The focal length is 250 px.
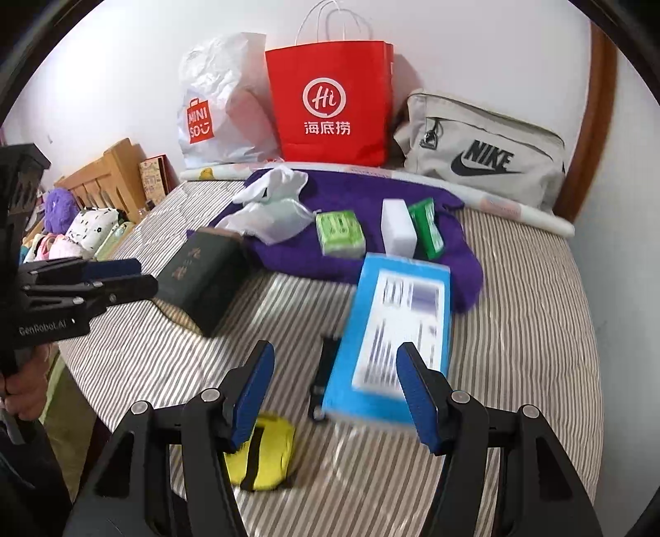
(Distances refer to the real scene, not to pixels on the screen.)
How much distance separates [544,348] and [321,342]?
0.281 m

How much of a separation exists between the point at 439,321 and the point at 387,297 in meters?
0.051

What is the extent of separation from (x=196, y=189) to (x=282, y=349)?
1.520 feet

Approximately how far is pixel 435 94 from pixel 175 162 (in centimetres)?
85.6

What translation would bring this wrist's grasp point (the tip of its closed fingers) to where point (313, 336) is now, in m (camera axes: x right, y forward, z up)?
(-0.024, 0.138, -0.023)

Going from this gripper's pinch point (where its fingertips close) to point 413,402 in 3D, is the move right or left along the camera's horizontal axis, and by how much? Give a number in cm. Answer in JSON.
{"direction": "right", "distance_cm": 3.0}

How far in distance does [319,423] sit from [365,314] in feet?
0.361

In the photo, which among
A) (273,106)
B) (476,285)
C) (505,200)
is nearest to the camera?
(476,285)

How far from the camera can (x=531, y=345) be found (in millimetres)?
235

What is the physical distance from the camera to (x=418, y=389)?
0.285ft

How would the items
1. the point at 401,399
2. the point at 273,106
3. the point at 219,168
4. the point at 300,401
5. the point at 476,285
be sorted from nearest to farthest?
the point at 401,399, the point at 300,401, the point at 476,285, the point at 273,106, the point at 219,168

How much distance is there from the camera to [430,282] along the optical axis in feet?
0.747

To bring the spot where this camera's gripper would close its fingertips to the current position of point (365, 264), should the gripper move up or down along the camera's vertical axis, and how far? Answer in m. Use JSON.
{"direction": "up", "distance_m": 0.052}

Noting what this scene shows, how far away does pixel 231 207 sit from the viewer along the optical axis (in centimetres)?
37.3

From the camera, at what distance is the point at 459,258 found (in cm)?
26.6

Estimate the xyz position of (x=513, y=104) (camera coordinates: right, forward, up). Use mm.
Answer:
(397, 354, 393)

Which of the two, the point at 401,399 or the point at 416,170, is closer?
the point at 401,399

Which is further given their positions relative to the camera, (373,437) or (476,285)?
(476,285)

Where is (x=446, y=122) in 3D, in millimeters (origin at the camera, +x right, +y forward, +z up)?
(198, 358, 284)

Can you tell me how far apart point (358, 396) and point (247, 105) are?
1.812 feet

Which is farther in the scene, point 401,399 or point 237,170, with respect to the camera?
point 237,170

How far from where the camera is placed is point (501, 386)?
0.212 meters

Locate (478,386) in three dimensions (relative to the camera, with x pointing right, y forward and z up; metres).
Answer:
(0.148, 0.217, -0.109)

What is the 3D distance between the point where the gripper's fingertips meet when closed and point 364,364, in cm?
6.3

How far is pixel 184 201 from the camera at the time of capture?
478mm

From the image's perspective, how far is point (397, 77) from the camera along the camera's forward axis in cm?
40.7

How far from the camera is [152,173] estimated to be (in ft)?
2.349
